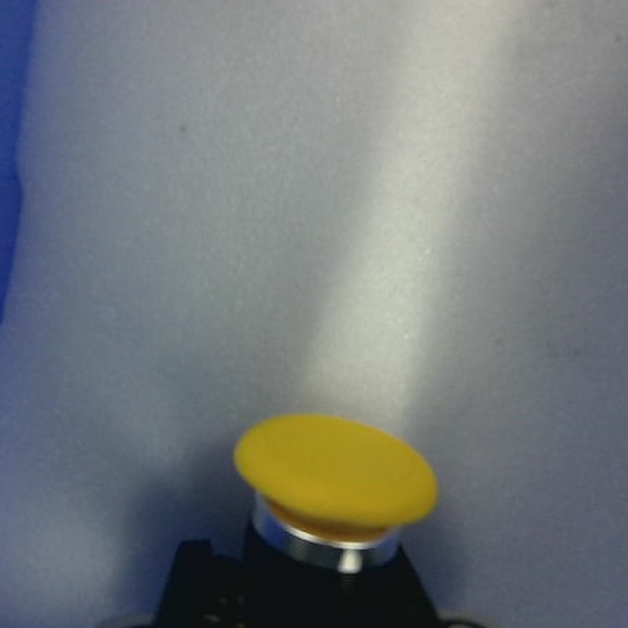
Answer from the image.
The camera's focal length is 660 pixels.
Operator: wrist cam: the yellow button at column 336, row 477 above or below the jaws' center line, how far
Tell me briefly.
Robot: Just 0.034 m up.
Operator: Sideways adjustment for the yellow button at column 336, row 477? Tell me briefly.
Robot: That's 0.008 m right.
